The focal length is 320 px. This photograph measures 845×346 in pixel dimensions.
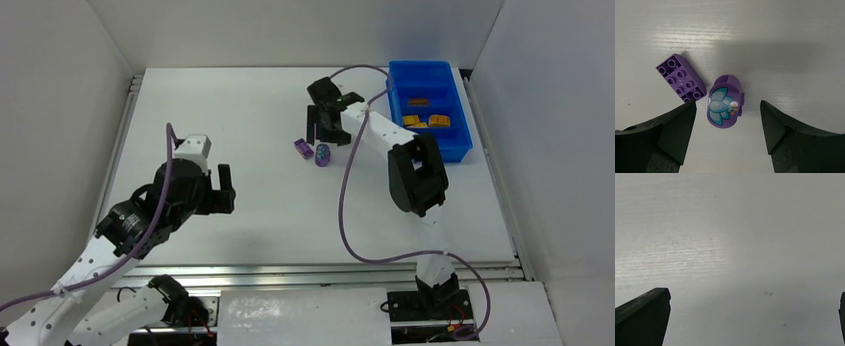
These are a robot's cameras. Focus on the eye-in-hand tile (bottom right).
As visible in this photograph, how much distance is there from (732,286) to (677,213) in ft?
0.335

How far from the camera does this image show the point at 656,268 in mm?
356

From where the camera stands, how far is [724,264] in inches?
14.10

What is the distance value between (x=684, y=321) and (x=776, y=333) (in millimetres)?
103

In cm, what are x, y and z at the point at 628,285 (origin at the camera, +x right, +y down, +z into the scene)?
(-10.9, 2.8, 35.5)

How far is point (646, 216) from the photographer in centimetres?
35.9

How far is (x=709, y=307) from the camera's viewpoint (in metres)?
0.355

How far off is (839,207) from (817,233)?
4.3cm

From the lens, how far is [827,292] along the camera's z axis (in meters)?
0.359

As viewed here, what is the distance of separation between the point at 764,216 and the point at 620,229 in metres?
0.160

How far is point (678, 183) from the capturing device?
36.1 centimetres

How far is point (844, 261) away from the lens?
362mm

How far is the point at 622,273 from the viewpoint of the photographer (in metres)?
0.355

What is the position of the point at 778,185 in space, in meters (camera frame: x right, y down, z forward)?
(0.057, -0.086, 0.364)

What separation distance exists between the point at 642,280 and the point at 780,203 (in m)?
0.176

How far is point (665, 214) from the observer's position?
36.0 centimetres

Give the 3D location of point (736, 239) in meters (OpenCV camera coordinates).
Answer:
(0.008, -0.023, 0.360)

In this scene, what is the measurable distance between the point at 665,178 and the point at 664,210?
0.119ft
